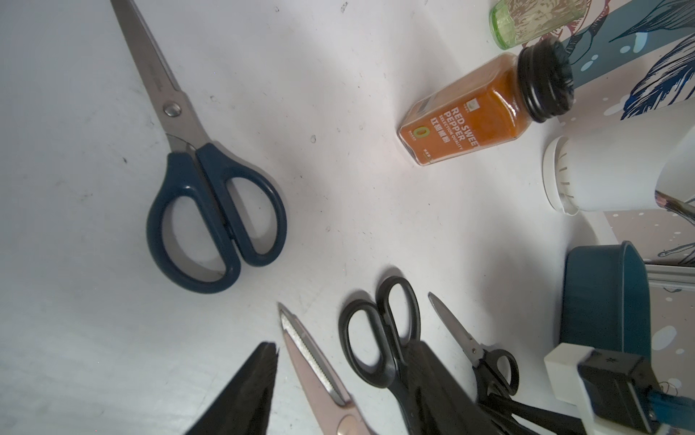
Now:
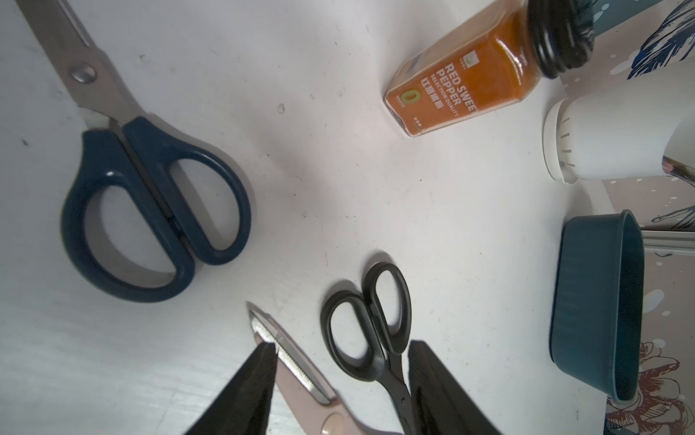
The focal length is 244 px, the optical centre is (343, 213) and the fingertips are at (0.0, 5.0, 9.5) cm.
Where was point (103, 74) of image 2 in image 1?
[185, 110]
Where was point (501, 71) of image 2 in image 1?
[498, 115]
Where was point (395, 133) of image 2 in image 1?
[406, 162]
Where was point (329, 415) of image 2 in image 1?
[344, 416]
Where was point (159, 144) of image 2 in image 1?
[222, 165]
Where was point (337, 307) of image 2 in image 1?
[354, 314]
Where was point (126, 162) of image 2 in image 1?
[197, 178]
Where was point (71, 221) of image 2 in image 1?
[155, 223]
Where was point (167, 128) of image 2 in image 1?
[227, 152]
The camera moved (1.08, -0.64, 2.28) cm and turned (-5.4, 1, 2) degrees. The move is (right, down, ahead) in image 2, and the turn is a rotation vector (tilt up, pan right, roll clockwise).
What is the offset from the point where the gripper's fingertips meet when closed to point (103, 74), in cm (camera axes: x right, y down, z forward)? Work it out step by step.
In image 1: (185, 110)
Lens distortion: small
With the camera's turn undone = (185, 110) rotated by (5.4, -1, -2) degrees = (167, 86)
Disparity in x = 167 − 103 = 64 px
Pixels from centre = 167 − 343 = -176 px
Depth = (focal length × move right − pixels from centre × move ahead) / disparity = (244 × 1.08 − (-176) × 2.28) / 64 = (263.52 − (-401.28)) / 64 = 664.8 / 64 = 10.4 cm
Right of the camera ≈ -10.3 cm
Down from the camera ≈ -5.5 cm
From the fingertips = (right, down, depth) − fingertips = (-10.3, -5.5, 10.4) − (0.0, 5.0, 9.5) = (-10.3, -10.5, 0.9) cm
Would the fingertips close on that exact spot? no
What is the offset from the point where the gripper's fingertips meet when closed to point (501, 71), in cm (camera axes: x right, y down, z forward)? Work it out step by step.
In image 1: (498, 115)
Lens distortion: small, but non-square pixels can throw off triangulation
Estimated depth ≈ 12.7 cm
Right of the camera ≈ 8.3 cm
Down from the camera ≈ -6.9 cm
From the fingertips = (right, down, depth) − fingertips = (8.3, -6.9, 12.7) − (0.0, 5.0, 9.5) = (8.3, -11.9, 3.2) cm
Would the fingertips close on that exact spot? no
